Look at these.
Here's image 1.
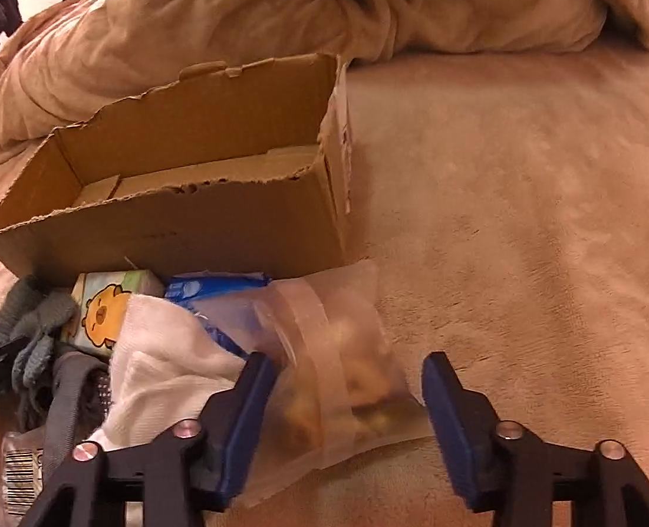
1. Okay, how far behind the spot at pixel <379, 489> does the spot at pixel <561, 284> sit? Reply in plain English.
Behind the spot at pixel <379, 489>, at a greater camera distance, sits the spot at pixel <561, 284>, by 2.8 cm.
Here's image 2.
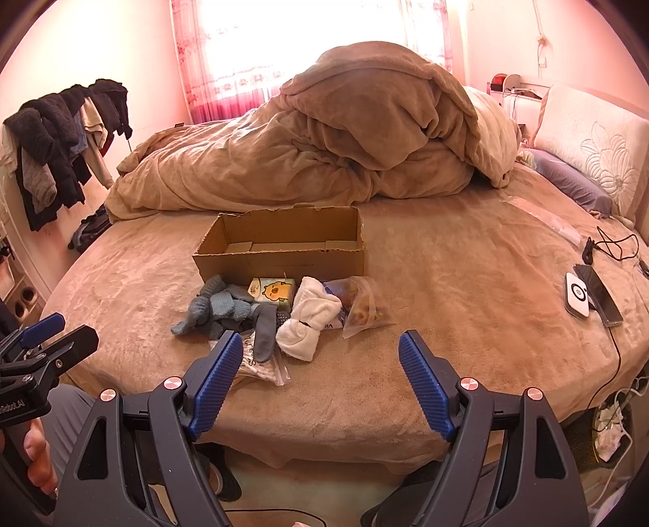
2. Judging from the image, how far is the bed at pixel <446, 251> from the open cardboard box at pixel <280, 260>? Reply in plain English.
Straight-line distance, the bed at pixel <446, 251> to the open cardboard box at pixel <280, 260>: 28.1 cm.
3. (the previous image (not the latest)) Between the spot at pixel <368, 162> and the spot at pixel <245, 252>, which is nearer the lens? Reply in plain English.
Measured from the camera, the closer of the spot at pixel <245, 252> and the spot at pixel <368, 162> is the spot at pixel <245, 252>.
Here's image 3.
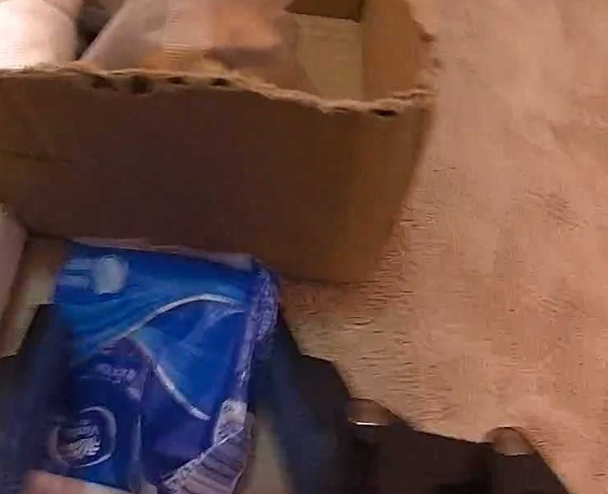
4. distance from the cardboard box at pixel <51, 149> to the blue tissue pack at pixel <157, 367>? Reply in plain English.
distance from the cardboard box at pixel <51, 149> to the blue tissue pack at pixel <157, 367> is roughly 4.9 cm
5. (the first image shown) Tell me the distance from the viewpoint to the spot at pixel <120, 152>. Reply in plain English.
The distance between the camera and the spot at pixel <120, 152> comes out to 25.2 cm.
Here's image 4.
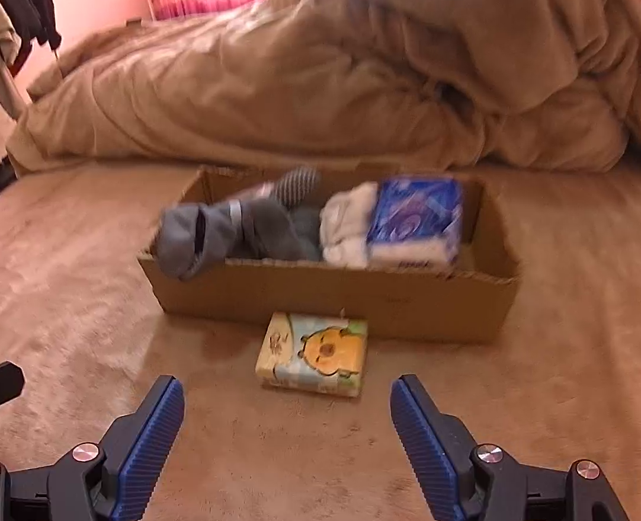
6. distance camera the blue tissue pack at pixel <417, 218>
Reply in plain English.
The distance between the lens and the blue tissue pack at pixel <417, 218> is 22.6 cm.
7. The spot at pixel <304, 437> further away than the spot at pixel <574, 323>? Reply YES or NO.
NO
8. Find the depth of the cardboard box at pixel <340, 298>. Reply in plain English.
From where the picture was taken, the cardboard box at pixel <340, 298> is about 22.2 cm away.
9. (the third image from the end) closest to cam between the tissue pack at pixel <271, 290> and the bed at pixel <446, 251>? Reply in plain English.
Depth-wise, of the tissue pack at pixel <271, 290> and the bed at pixel <446, 251>, the nearer is the tissue pack.
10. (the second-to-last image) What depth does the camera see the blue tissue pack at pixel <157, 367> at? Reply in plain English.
Looking through the camera, the blue tissue pack at pixel <157, 367> is about 9.8 cm away.
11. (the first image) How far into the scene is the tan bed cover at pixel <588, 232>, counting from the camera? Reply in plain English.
The scene depth at the tan bed cover at pixel <588, 232> is 15.3 cm.
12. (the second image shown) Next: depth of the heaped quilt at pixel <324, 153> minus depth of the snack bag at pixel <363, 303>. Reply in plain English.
Subtracting the depth of the snack bag at pixel <363, 303> from that of the heaped quilt at pixel <324, 153> gives 24.9 cm.
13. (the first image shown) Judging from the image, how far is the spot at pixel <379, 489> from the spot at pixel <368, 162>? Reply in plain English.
The straight-line distance between the spot at pixel <379, 489> and the spot at pixel <368, 162> is 18.3 cm.
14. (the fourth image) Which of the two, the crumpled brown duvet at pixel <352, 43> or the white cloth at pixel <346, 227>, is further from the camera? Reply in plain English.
Seen from the camera, of the crumpled brown duvet at pixel <352, 43> and the white cloth at pixel <346, 227> the further one is the crumpled brown duvet.
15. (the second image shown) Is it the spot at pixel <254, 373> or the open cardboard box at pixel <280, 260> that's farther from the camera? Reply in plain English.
Of the two, the spot at pixel <254, 373> and the open cardboard box at pixel <280, 260>, the farther is the open cardboard box at pixel <280, 260>.
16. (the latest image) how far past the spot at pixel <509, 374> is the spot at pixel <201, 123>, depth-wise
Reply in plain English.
The spot at pixel <201, 123> sits deeper in the scene than the spot at pixel <509, 374>, by 23.2 cm.
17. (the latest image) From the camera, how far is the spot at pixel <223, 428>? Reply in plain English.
The spot at pixel <223, 428> is at a depth of 20.5 cm.
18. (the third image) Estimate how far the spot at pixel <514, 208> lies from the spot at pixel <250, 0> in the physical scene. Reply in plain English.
Measured in 3D, the distance from the spot at pixel <250, 0> to the spot at pixel <514, 208> is 9.6 cm.
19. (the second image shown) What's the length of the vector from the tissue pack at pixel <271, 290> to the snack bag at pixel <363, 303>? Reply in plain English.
The distance separating the tissue pack at pixel <271, 290> and the snack bag at pixel <363, 303> is roughly 12.5 cm.
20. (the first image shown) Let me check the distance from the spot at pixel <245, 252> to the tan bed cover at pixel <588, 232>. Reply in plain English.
The spot at pixel <245, 252> and the tan bed cover at pixel <588, 232> sit about 17.2 cm from each other.
